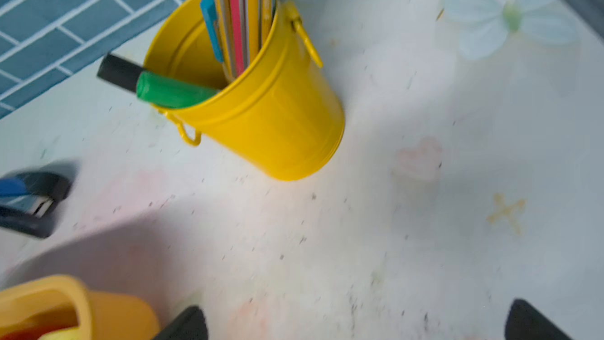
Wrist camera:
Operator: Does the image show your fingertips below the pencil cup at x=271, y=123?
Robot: Yes.
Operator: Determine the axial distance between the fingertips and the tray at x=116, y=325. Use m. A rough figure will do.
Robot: About 0.07 m along the axis.
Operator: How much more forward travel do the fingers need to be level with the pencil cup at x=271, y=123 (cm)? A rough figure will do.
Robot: It's 12 cm.
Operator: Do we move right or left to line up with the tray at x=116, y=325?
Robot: I'm going with left.
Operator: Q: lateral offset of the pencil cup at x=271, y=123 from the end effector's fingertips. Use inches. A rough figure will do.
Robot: Close to 2 in to the left.
